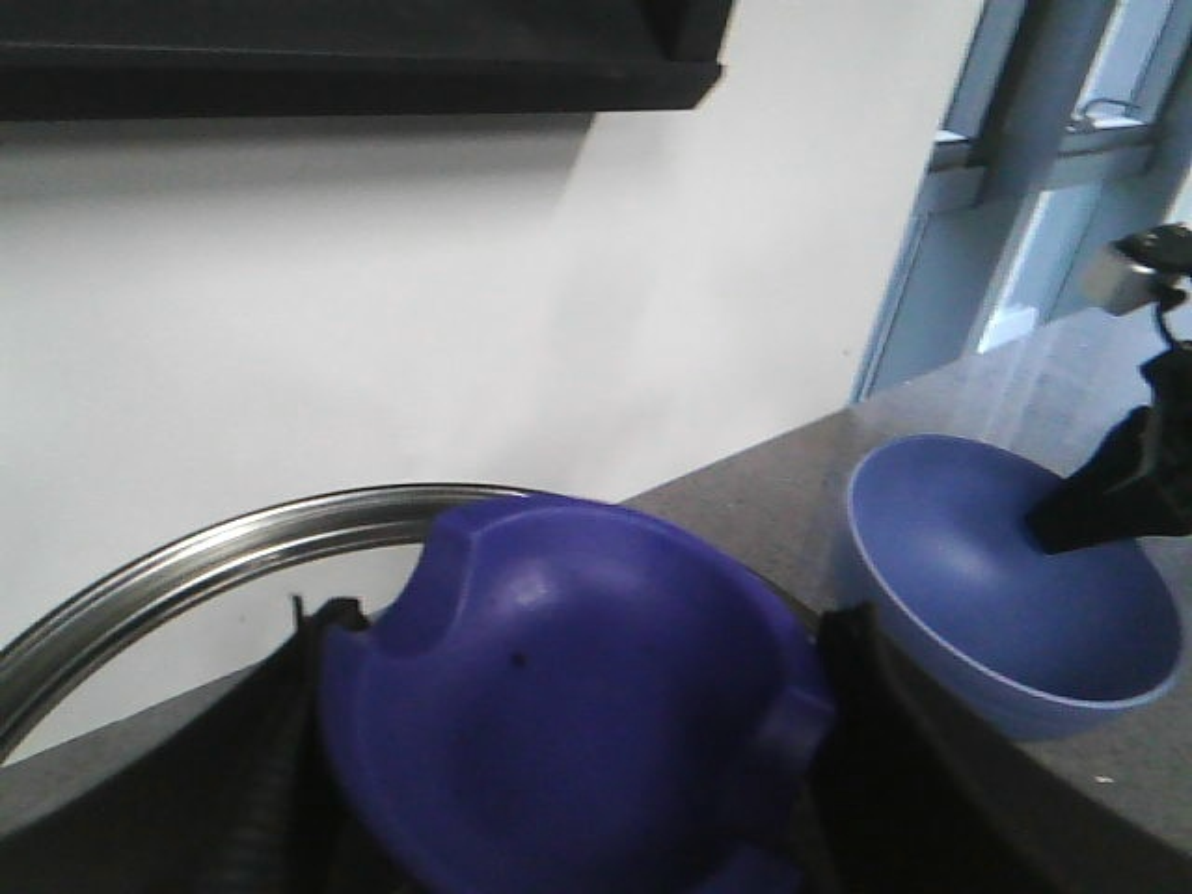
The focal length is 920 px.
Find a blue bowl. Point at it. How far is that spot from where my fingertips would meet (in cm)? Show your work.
Where the fingertips would meet: at (593, 671), depth ~ 11.6 cm
Blue bowl: at (585, 708), depth ~ 11.2 cm
Forward = object depth - fingertip depth = 11.2 - 11.6 = -0.4 cm
Right of the fingertips ~ -0.1 cm
Down from the fingertips ~ 0.3 cm
Straight-line distance = sqrt(forward**2 + right**2 + down**2) = sqrt((-0.4)**2 + (-0.1)**2 + 0.3**2) = 0.5 cm
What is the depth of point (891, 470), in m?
0.45
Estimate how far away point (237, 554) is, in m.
0.17
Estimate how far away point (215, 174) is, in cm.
36.3
